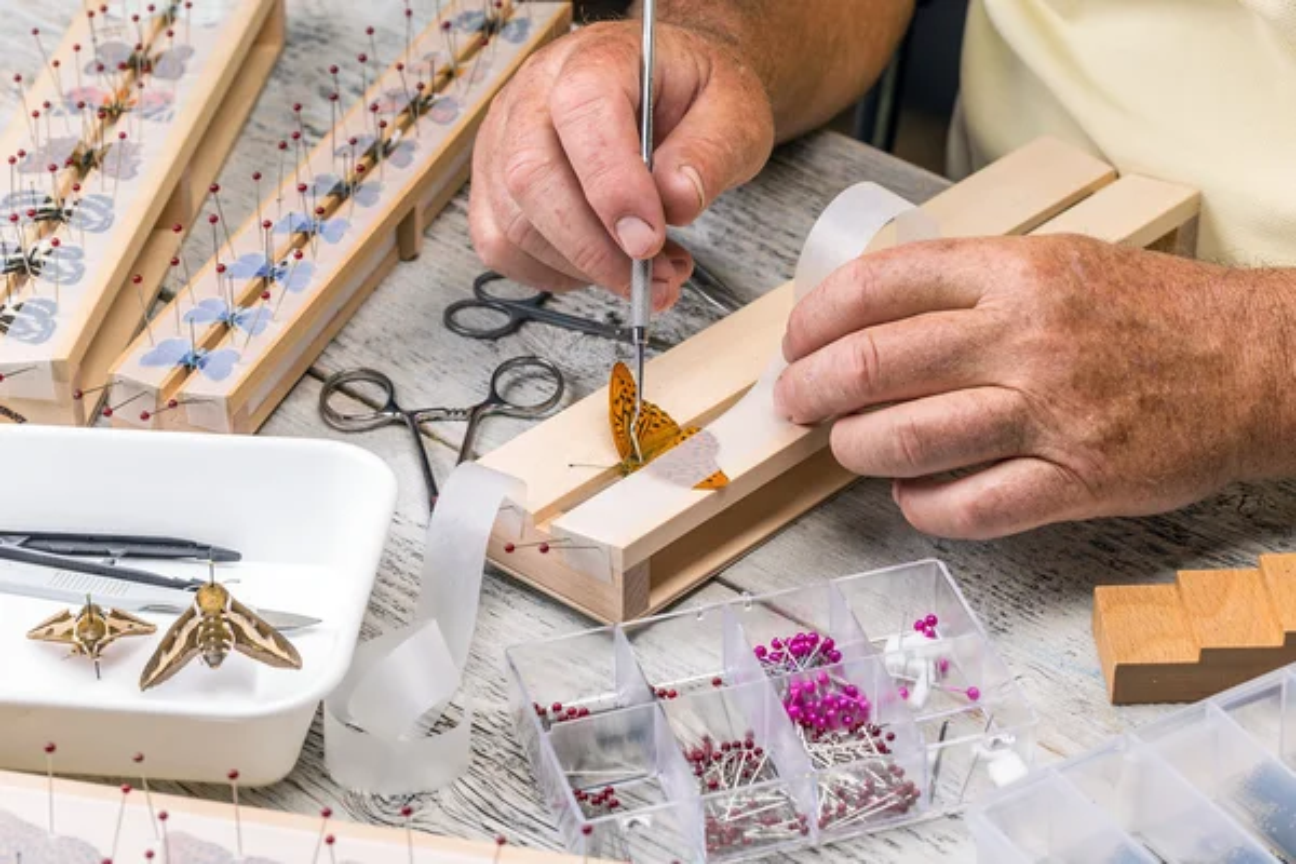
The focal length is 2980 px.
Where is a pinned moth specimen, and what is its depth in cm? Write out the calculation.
Pixel: (217, 638)
Edge pixels: (158, 644), (277, 631)
Size in the image = √((277 − 158)² + (644 − 631)²) = 120 px
Physical size ≈ 3.7 cm
Depth = focal length × physical size / size in the image = 2980 × 3.7 / 120 = 91.9 cm
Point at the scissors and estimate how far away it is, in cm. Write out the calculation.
Pixel: (441, 413)
Edge pixels: (322, 415), (560, 396)
Size in the image = √((560 − 322)² + (415 − 396)²) = 239 px
Physical size ≈ 8.8 cm
Depth = focal length × physical size / size in the image = 2980 × 8.8 / 239 = 109.7 cm
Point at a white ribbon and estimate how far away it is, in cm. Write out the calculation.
Pixel: (420, 657)
Edge pixels: (368, 791), (489, 471)
Size in the image = √((489 − 368)² + (791 − 471)²) = 342 px
Physical size ≈ 11.0 cm
Depth = focal length × physical size / size in the image = 2980 × 11.0 / 342 = 95.8 cm
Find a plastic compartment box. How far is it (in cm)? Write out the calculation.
Pixel: (767, 718)
Edge pixels: (525, 748), (1018, 687)
Size in the image = √((1018 − 525)² + (748 − 687)²) = 497 px
Physical size ≈ 16.1 cm
Depth = focal length × physical size / size in the image = 2980 × 16.1 / 497 = 96.5 cm
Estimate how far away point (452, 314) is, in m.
1.150
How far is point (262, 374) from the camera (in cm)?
107.7
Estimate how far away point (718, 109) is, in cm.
111.8
